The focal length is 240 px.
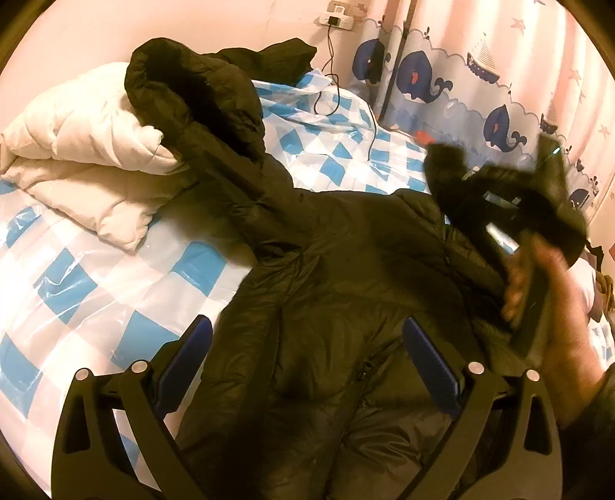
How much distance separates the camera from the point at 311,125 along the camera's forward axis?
1.666 feet

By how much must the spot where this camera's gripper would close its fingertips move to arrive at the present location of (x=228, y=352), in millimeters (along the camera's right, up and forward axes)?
(-60, -44, 36)

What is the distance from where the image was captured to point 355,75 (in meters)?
0.775

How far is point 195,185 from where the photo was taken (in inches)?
11.25

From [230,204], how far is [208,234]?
0.295ft

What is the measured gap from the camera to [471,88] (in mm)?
623

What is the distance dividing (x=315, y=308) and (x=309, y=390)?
7.8cm

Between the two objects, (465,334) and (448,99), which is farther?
(448,99)

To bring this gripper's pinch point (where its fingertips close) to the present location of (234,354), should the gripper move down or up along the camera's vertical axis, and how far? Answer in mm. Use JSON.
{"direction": "down", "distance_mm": 46}

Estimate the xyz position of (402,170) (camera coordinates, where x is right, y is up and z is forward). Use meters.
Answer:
(0.274, 0.228, 0.606)

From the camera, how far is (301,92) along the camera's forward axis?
0.452 meters

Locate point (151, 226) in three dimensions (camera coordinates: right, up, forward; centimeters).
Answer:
(-17.5, 2.8, 22.7)

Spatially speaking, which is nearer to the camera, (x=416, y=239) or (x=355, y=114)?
(x=416, y=239)

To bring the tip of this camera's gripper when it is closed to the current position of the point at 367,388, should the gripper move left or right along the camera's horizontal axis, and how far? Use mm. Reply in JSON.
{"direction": "right", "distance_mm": 55}

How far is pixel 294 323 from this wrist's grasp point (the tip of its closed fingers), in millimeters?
79

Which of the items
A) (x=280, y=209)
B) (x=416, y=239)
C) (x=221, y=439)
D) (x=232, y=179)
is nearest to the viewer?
(x=221, y=439)

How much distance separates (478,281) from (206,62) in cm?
46.2

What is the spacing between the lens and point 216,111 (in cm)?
17.6

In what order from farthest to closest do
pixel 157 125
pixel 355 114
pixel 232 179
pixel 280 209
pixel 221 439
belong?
pixel 355 114
pixel 280 209
pixel 232 179
pixel 157 125
pixel 221 439

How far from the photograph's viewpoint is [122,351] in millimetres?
142

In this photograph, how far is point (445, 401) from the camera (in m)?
0.061

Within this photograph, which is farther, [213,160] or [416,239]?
[416,239]

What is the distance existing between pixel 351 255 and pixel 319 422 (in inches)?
7.51

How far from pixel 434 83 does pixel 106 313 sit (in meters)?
1.161

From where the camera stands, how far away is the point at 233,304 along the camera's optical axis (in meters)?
0.211

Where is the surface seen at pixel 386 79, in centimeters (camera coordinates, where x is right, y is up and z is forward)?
(31.8, 67.4, 71.5)

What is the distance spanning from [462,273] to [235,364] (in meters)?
0.367
